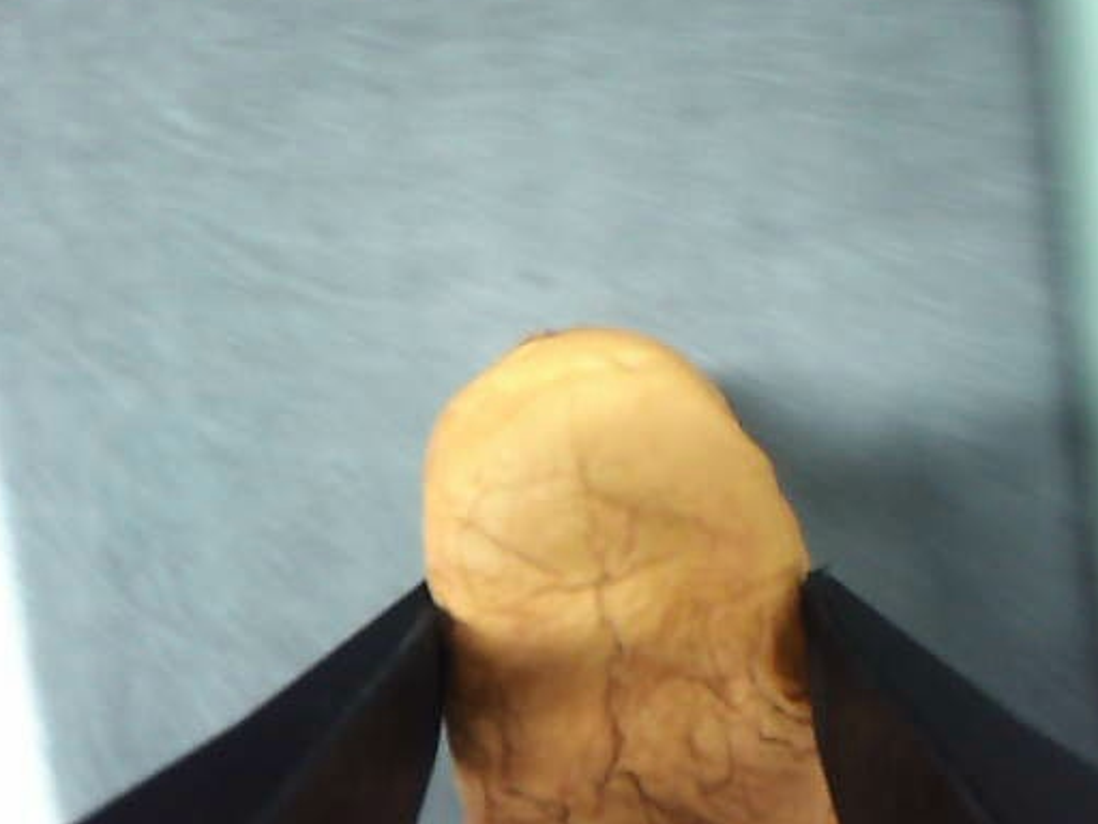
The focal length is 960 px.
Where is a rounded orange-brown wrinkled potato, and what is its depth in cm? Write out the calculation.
Pixel: (616, 550)
Edges: (451, 644), (796, 599)
Size in pixels = sqrt((796 - 451)**2 + (644 - 599)**2) = 348 px
Real size ~ 4.1 cm
Depth = focal length * real size / size in pixels = 960 * 4.1 / 348 = 11.3 cm
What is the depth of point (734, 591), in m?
0.113
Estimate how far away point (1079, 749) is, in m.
0.207
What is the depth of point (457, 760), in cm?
11.3
